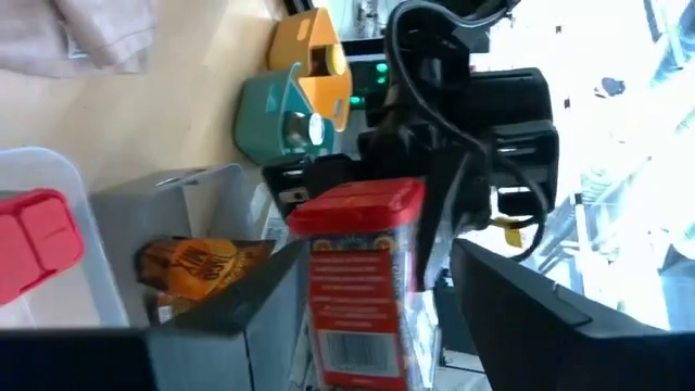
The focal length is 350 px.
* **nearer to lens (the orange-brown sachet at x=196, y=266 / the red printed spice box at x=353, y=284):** The red printed spice box.
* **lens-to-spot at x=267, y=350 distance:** 6.8 cm.
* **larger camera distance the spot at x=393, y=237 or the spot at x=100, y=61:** The spot at x=100, y=61.
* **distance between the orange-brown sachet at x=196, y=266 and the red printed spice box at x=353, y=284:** 26.0 cm.
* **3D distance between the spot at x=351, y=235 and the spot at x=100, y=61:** 28.6 cm.
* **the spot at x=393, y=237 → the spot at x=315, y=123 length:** 42.4 cm.
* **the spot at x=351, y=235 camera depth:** 12.0 cm.
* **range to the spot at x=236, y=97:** 49.2 cm.
